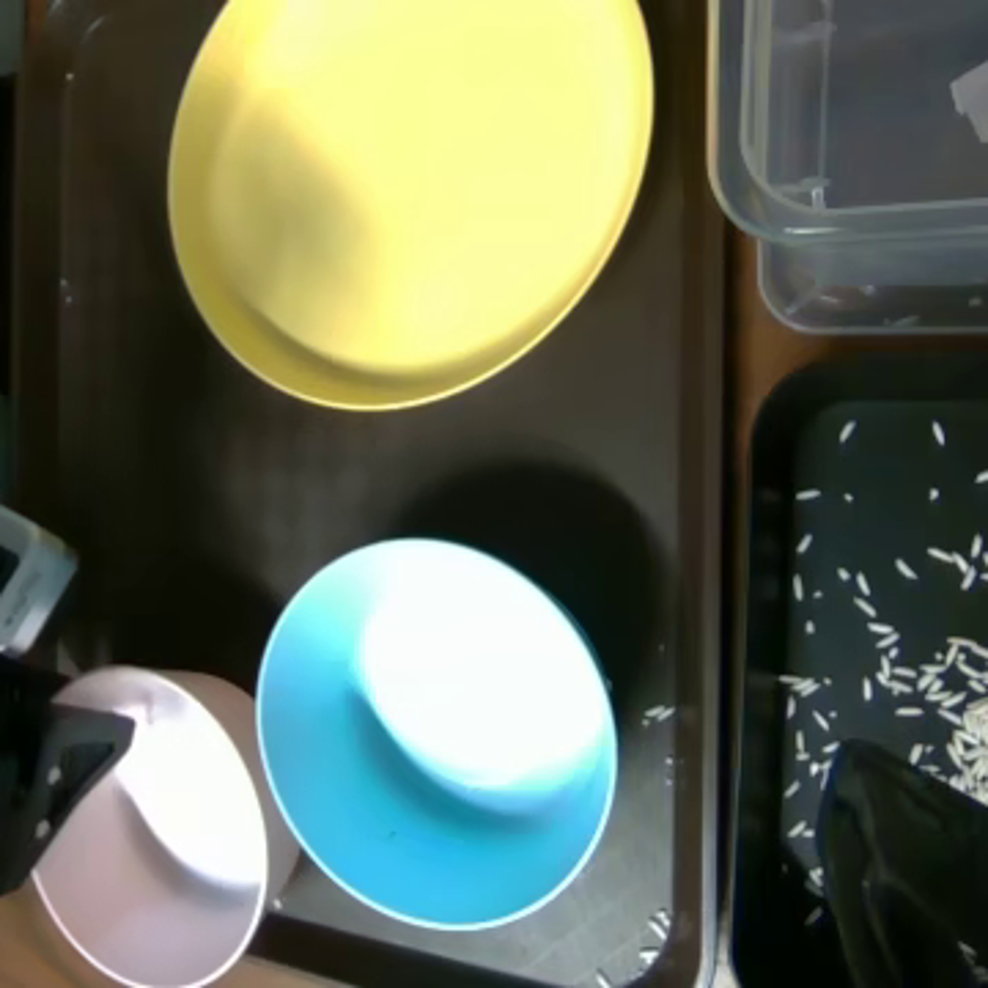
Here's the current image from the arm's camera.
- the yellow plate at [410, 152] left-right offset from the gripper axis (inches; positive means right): 0.5
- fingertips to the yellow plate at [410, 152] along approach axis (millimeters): 275
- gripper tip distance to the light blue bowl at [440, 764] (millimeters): 236
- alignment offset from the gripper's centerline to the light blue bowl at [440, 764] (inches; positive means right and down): [1.0, 6.0]
